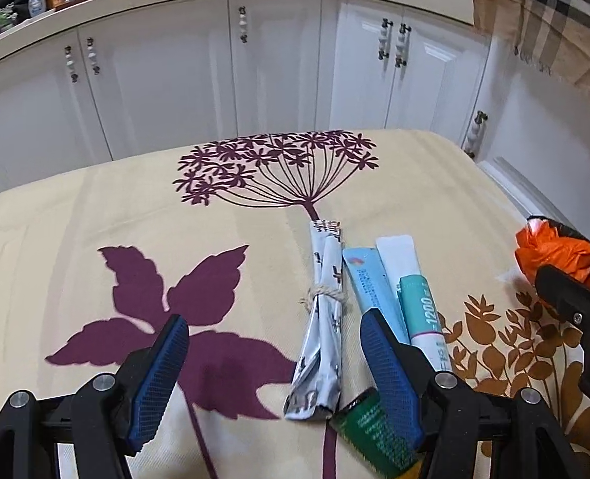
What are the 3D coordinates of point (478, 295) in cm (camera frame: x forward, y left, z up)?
(16.3, -11.0, -3.3)

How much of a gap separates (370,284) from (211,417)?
9.9 cm

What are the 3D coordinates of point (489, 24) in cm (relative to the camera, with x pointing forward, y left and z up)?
(35.4, -33.0, 35.2)

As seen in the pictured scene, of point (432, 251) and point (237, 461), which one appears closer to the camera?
point (237, 461)

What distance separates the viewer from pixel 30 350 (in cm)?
12.3

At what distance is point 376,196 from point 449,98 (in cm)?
53.1

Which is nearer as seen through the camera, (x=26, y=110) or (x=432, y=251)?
(x=432, y=251)

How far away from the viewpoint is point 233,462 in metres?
0.104

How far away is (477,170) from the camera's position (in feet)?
0.824

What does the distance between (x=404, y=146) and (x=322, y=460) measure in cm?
25.6

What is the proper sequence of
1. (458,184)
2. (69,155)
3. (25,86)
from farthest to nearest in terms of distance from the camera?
(69,155)
(25,86)
(458,184)

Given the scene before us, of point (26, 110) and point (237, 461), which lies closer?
point (237, 461)

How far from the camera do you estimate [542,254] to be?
0.417 ft

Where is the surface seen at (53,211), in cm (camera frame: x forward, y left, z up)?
(20.2, 19.6, 2.3)

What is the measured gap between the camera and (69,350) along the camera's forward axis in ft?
0.423

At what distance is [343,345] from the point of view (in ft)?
0.473

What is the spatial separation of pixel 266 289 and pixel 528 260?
0.477ft

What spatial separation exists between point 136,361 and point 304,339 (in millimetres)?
84

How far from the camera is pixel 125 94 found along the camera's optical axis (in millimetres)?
764

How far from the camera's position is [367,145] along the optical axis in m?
0.267

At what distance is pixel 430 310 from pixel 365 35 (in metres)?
0.880

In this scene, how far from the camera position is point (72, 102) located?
0.694m

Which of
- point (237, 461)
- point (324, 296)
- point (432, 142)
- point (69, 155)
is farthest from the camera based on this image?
point (69, 155)
